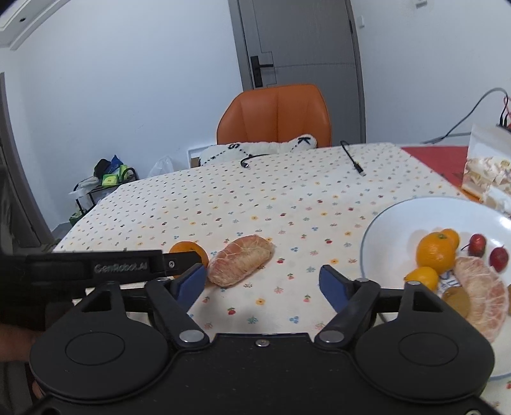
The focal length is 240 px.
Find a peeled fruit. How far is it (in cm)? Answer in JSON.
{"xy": [241, 260], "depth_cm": 21.6}
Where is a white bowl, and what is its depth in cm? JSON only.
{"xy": [399, 220], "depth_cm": 20.6}
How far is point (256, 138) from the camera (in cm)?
95.7
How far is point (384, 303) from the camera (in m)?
0.080
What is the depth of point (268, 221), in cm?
30.0
